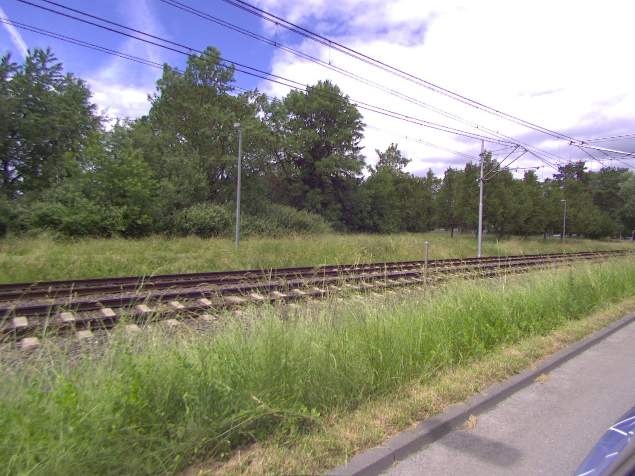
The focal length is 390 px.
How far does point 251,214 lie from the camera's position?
99.6 feet

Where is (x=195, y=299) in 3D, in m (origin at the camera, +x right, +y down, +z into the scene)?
(-2.67, 1.29, 8.54)

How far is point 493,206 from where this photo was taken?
43.7 m

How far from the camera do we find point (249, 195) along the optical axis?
3142 cm

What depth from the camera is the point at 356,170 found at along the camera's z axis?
39895 mm

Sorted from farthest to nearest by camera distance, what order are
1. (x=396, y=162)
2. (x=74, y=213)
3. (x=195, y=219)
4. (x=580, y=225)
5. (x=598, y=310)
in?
(x=580, y=225)
(x=396, y=162)
(x=195, y=219)
(x=74, y=213)
(x=598, y=310)

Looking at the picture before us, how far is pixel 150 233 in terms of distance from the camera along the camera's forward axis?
2247 centimetres

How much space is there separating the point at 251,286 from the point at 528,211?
48.5m

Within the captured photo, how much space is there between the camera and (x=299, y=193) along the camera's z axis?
131ft

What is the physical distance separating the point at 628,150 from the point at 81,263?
27.8 m

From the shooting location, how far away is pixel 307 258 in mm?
20134

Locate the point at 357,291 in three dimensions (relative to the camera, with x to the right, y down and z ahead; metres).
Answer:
(1.00, 1.28, 9.89)

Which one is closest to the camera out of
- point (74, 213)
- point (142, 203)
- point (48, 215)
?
point (48, 215)

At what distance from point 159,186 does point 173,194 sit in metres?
1.73

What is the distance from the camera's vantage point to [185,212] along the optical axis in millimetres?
23996

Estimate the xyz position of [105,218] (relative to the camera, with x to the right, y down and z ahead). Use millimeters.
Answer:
(-11389, -987, 20791)

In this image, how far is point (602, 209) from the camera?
75.1 m

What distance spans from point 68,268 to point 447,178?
50.2 m

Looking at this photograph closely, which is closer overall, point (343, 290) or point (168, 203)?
point (343, 290)

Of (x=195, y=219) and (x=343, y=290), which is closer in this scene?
(x=343, y=290)

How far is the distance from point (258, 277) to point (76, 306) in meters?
5.39

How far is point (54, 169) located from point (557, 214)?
6179 cm
